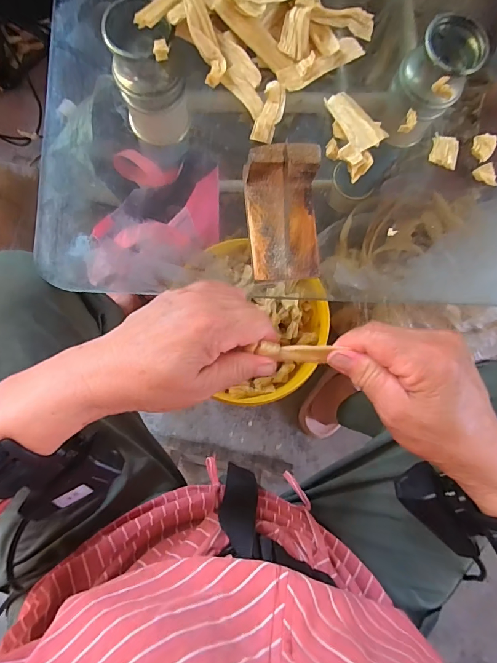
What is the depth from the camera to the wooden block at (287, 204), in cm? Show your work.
Edges: (281, 143), (281, 281)
True size across the line of sight ≈ 12.3 cm
Apparent size = 281 − 143 = 138 px
Focal length ≈ 380 px
Distance from the camera = focal length × true size / apparent size = 380 × 12.3 / 138 = 33.9 cm
